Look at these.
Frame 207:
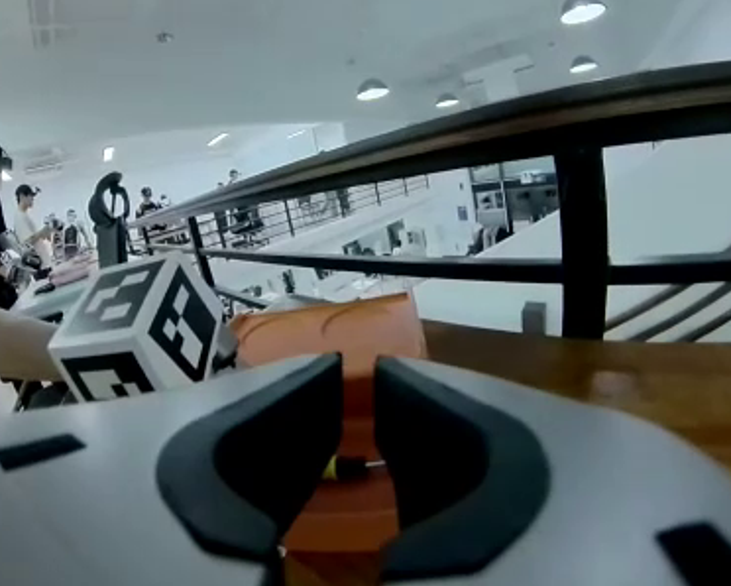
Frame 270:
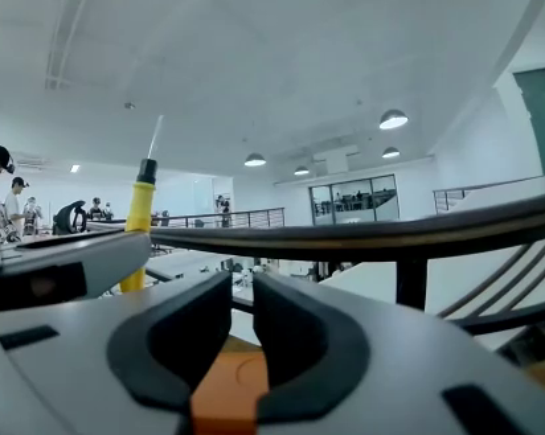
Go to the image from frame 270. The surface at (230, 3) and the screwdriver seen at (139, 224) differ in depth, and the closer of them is the screwdriver seen at (139, 224).
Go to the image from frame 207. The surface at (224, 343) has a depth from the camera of 0.2 meters.
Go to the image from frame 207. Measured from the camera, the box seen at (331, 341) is 0.3 meters away.
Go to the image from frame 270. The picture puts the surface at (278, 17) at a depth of 1.6 meters.
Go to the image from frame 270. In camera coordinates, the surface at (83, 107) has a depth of 2.1 meters.
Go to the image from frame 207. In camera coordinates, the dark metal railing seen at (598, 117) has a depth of 0.2 meters.
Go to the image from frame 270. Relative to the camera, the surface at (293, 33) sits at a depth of 1.9 meters.
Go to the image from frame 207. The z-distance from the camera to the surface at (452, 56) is 3.5 meters.
